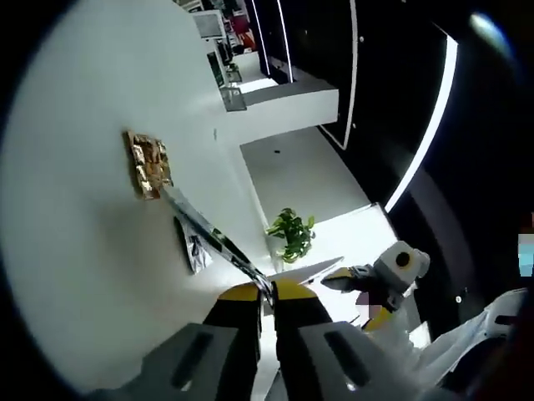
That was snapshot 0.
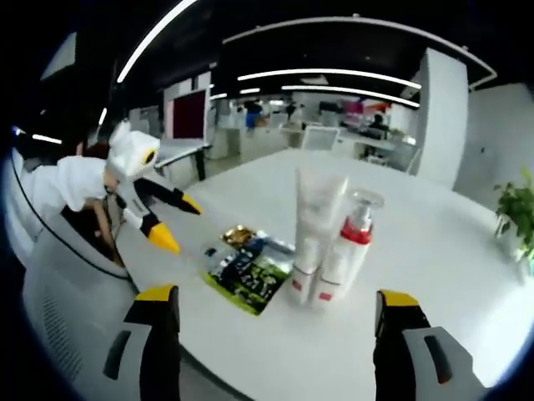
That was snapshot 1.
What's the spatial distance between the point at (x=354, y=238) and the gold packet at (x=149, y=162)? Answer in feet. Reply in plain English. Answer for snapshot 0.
roughly 9.6 ft

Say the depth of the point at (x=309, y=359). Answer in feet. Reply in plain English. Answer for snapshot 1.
I'd estimate 0.5 ft.

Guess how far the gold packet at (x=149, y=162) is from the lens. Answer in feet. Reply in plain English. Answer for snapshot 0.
Close to 0.4 ft.

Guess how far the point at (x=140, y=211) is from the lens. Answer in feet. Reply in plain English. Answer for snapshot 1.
Depth: 0.6 ft.

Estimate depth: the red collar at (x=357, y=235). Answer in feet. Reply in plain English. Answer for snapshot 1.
Its depth is about 0.6 ft.

